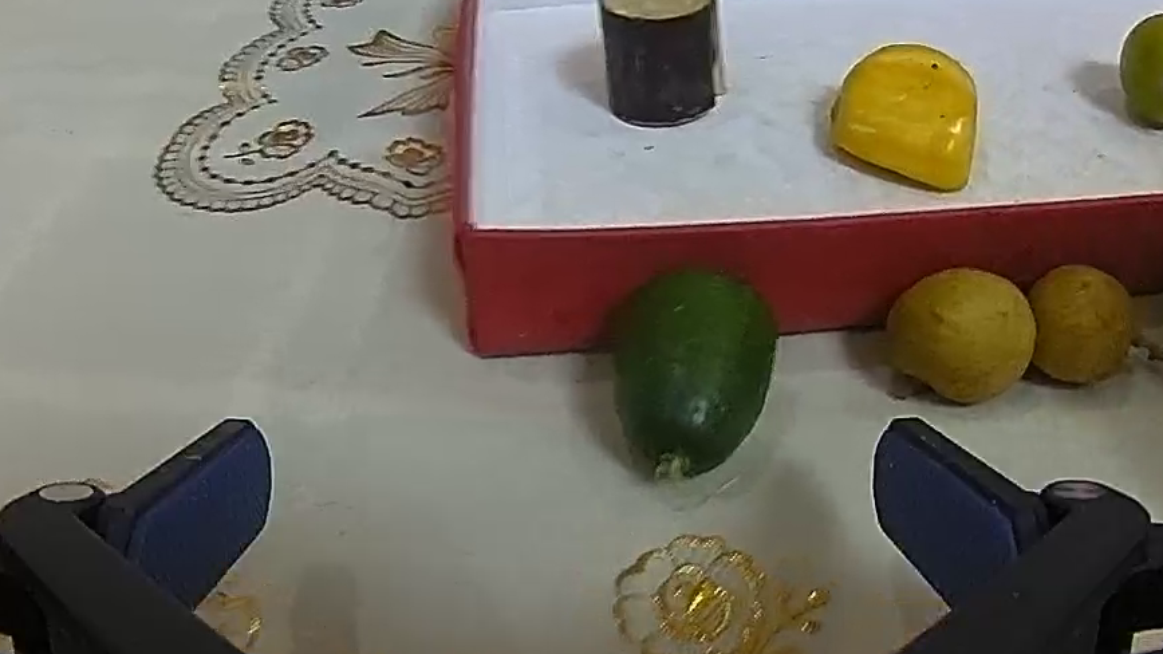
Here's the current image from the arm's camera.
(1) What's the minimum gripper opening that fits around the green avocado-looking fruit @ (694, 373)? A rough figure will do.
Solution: 3 cm
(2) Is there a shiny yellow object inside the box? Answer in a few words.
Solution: Yes, there is one
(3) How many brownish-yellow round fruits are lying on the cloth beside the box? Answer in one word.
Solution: Two
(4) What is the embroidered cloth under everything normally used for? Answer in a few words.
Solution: Covering a table or bed
